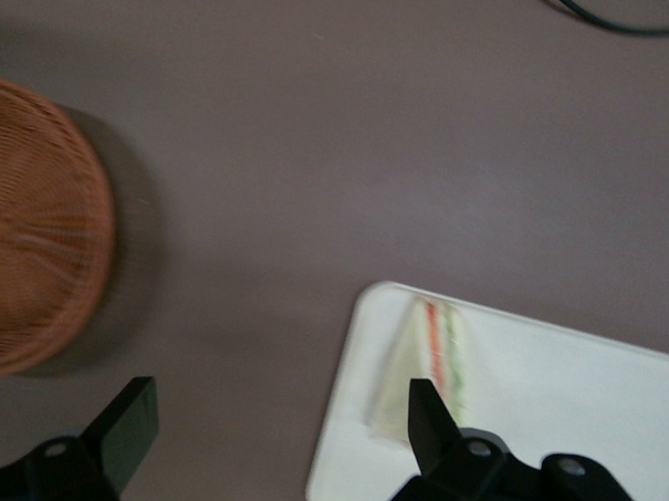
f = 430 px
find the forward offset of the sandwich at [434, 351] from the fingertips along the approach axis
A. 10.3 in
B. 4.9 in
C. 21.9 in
A
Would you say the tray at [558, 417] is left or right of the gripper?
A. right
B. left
A
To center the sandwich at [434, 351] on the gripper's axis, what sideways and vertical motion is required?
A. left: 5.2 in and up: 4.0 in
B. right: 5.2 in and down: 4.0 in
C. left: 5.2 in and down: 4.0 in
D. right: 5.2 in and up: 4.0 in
B
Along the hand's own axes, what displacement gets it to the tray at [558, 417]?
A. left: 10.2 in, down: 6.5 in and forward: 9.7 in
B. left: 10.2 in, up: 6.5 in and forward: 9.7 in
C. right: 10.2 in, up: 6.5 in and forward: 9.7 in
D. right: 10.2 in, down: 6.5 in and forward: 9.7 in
D
